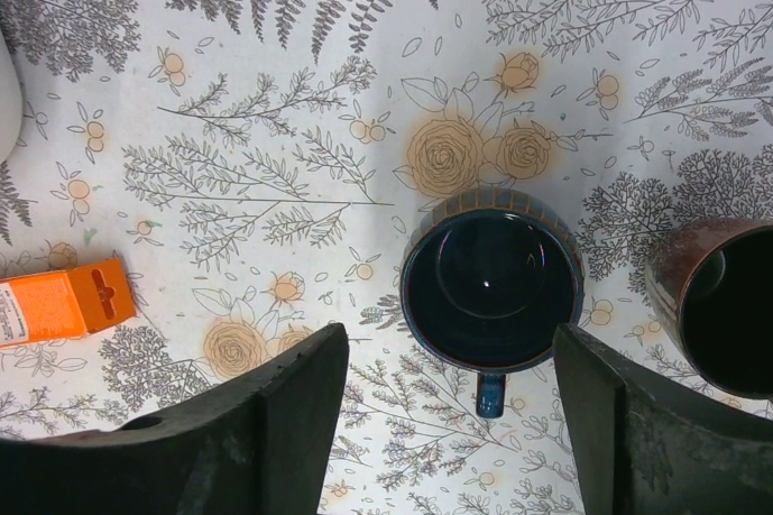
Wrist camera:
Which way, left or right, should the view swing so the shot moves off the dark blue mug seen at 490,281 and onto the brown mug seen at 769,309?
Right.
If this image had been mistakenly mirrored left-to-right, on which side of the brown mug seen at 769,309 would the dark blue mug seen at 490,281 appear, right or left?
Right.
